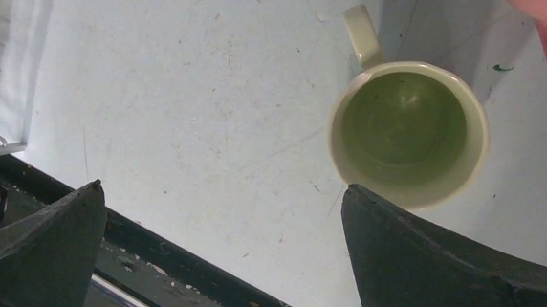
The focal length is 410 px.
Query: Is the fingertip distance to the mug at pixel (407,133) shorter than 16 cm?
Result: no
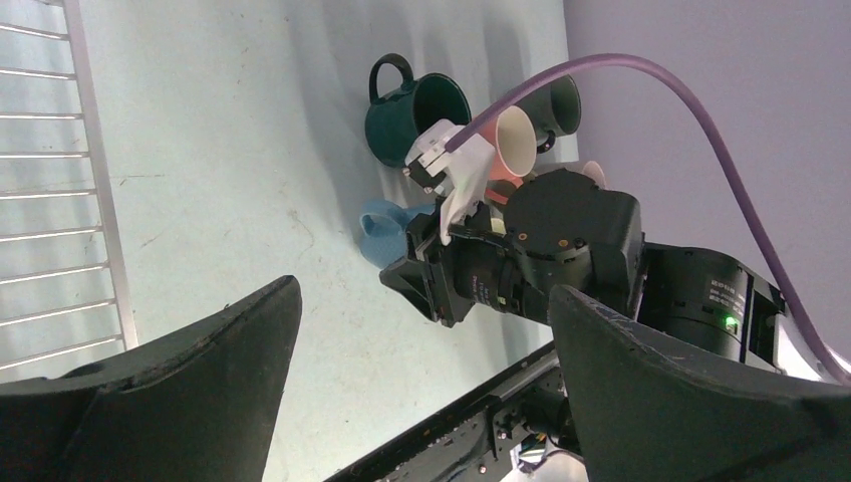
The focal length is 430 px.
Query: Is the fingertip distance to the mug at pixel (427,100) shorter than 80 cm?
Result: yes
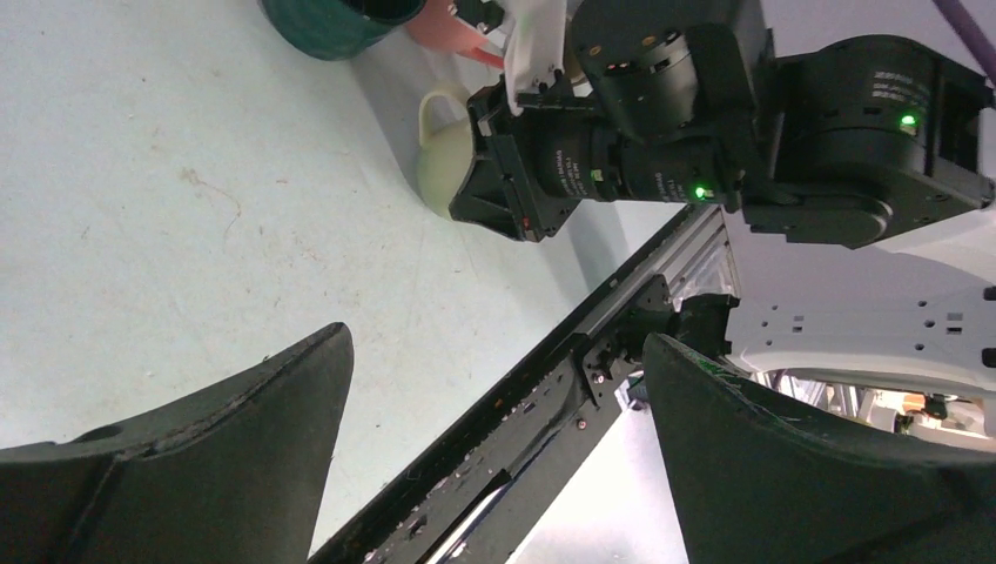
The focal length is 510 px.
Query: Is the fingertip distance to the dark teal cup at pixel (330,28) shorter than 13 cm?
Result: no
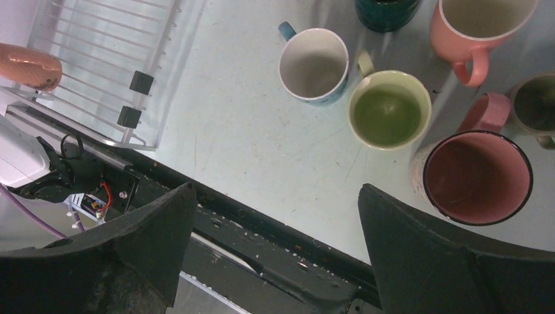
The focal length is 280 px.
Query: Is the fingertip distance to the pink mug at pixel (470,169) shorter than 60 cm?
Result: yes
